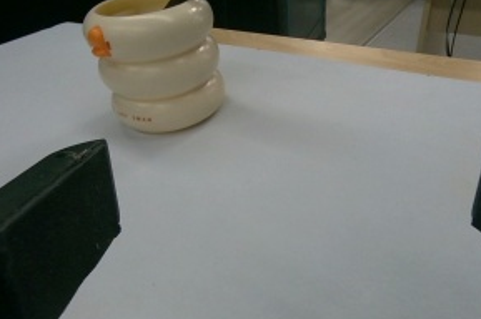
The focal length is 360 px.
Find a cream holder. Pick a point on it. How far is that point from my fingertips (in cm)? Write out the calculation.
Where the fingertips would meet: pixel (297, 178), depth ~ 11.2 cm
Cream holder: pixel (160, 58), depth ~ 27.5 cm
Forward = object depth - fingertip depth = 27.5 - 11.2 = 16.3 cm
Right of the fingertips ~ -9.1 cm
Down from the fingertips ~ -8.2 cm
Total distance = sqrt(forward**2 + right**2 + down**2) = sqrt(16.3**2 + (-9.1)**2 + (-8.2)**2) = 20.4 cm
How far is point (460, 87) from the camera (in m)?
0.337
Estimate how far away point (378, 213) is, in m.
0.223
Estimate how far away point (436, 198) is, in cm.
22.8
